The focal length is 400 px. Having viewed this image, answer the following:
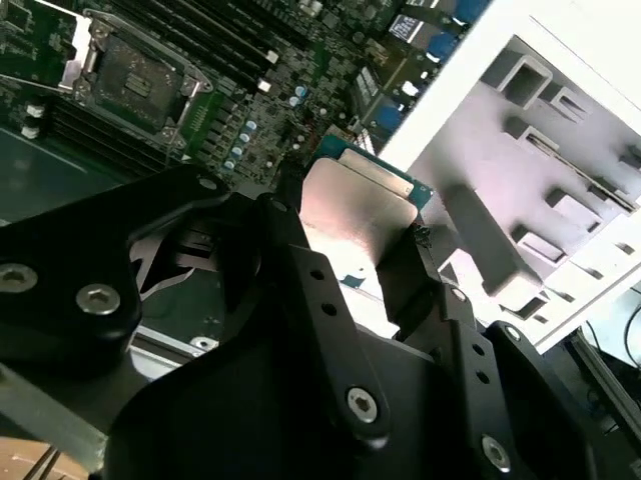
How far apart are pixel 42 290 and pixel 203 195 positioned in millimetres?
48

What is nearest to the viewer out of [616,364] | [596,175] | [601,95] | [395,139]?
[395,139]

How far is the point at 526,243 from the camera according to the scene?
398mm

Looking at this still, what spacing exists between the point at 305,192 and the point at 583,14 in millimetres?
305

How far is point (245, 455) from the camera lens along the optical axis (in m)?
0.06

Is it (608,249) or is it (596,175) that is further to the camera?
(608,249)

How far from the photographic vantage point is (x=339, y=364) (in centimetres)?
6.7

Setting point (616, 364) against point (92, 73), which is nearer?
point (92, 73)

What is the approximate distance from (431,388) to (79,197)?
0.33 metres

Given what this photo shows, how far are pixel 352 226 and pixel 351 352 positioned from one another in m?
0.08

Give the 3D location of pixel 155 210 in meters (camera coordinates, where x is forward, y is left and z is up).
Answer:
(0.089, 0.036, 0.006)

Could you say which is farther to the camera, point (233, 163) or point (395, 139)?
point (233, 163)

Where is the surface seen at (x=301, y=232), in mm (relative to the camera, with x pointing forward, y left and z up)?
(105, 4, 2)

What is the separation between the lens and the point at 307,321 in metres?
0.07

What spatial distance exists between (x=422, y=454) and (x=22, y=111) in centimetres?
39.6

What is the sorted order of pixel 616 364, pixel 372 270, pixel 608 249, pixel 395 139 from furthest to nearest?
1. pixel 616 364
2. pixel 608 249
3. pixel 395 139
4. pixel 372 270

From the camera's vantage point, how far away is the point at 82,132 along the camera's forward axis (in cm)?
33.4

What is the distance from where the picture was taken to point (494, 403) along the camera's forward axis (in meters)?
0.08

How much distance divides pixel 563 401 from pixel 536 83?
276 mm

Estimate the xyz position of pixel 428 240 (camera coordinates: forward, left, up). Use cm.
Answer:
(14.4, -4.0, -0.1)

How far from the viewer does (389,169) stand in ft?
0.45

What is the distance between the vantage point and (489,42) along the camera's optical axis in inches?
6.43

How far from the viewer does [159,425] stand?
0.177 ft
